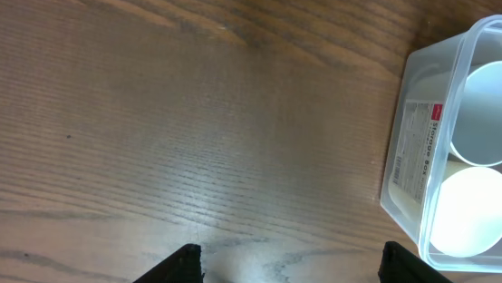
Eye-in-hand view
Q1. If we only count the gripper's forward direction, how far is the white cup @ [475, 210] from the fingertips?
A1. 4.5 in

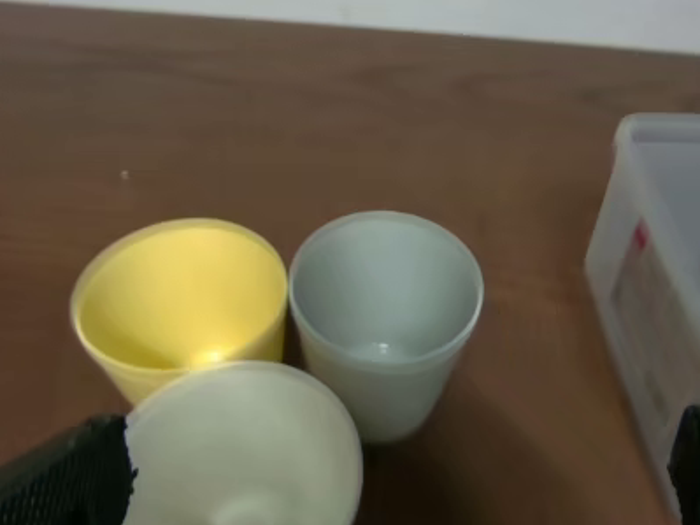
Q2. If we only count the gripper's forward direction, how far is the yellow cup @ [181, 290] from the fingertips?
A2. 5.7 in

